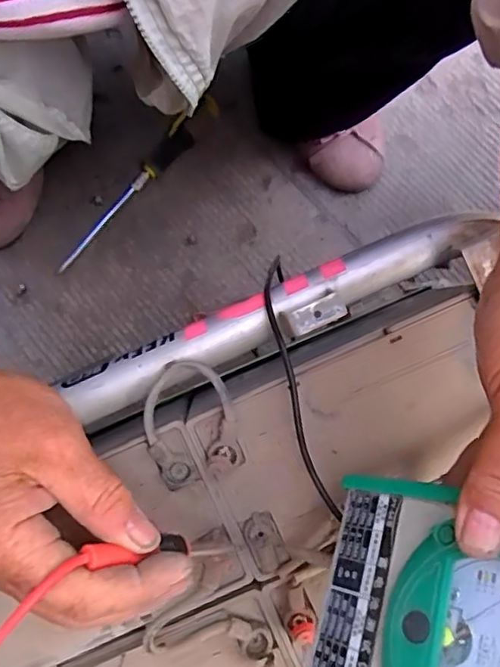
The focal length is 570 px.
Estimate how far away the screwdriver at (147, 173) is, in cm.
63.5
